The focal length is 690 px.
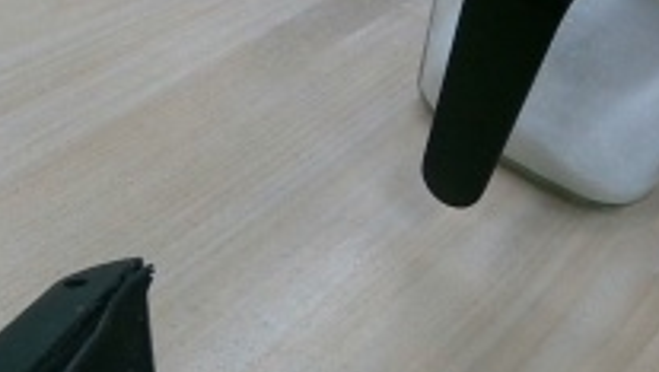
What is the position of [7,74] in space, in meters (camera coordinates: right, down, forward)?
(-0.091, -0.031, 0.203)

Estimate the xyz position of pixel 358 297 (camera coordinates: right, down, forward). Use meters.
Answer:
(0.007, 0.026, 0.160)

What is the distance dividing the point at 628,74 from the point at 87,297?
126 millimetres

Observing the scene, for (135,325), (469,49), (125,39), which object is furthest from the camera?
(125,39)

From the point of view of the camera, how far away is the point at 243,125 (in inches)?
7.67

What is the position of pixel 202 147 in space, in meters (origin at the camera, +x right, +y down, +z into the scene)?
(-0.034, -0.010, 0.188)

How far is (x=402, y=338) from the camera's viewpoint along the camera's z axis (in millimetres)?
153

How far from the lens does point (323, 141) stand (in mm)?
193

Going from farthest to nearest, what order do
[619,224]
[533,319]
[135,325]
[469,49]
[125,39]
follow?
[125,39] > [619,224] > [533,319] > [469,49] > [135,325]

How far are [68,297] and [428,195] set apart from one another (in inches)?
4.58

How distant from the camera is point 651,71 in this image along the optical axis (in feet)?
0.50

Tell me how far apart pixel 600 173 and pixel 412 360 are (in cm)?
7.0

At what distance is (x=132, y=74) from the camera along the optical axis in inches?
8.09

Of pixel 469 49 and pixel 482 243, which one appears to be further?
pixel 482 243

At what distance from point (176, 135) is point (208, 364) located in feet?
0.23

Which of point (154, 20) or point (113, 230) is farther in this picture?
point (154, 20)

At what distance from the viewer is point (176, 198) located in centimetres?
17.7

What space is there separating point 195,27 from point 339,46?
45 millimetres

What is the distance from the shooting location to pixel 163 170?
7.19 inches

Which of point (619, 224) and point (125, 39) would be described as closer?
point (619, 224)

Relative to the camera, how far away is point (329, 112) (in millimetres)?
200

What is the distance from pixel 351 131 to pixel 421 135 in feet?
0.07

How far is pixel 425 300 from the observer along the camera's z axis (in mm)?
161
